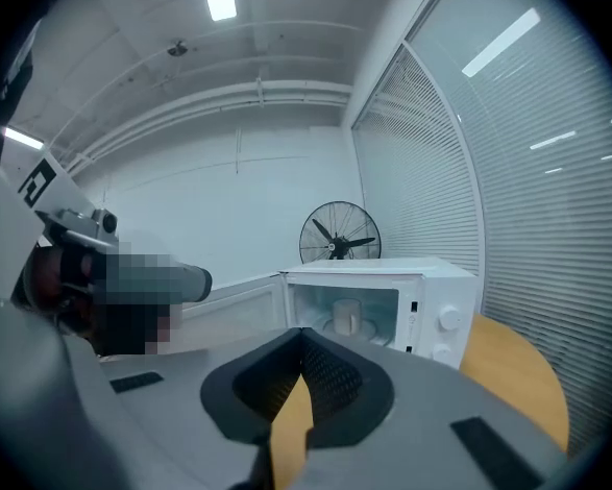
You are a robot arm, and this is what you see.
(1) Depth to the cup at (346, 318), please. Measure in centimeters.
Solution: Close to 39.6 centimeters.
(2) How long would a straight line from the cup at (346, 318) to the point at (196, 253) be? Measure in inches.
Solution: They're about 71.9 inches apart.
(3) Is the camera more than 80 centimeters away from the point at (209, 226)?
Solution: Yep.
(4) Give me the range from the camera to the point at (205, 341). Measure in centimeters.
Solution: I'd say 23.5 centimeters.
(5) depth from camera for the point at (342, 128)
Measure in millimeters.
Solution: Approximately 1749 millimeters.
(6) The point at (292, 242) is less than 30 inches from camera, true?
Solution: Nope.
